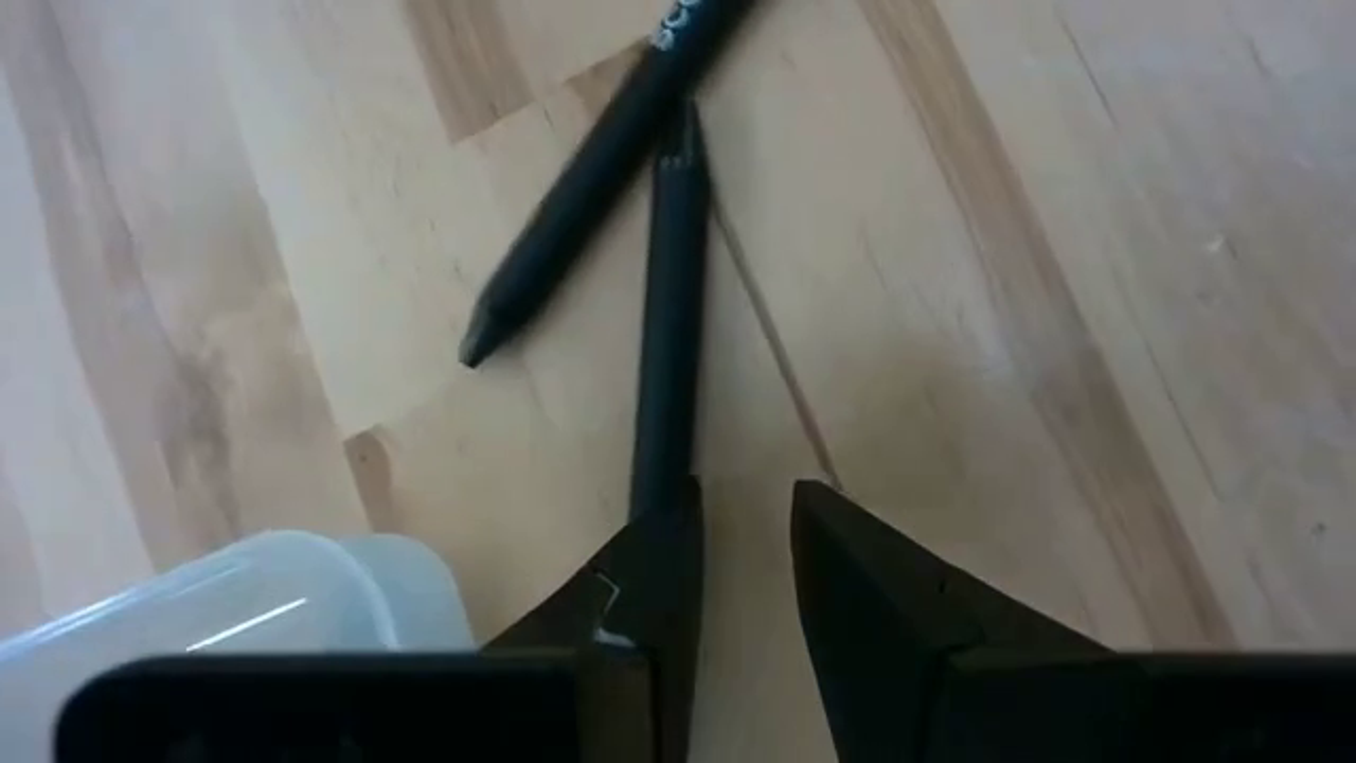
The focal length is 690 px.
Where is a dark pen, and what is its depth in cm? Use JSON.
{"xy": [668, 318], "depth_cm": 11.5}
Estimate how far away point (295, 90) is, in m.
0.140
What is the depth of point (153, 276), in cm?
14.8
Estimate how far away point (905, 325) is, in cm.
11.0
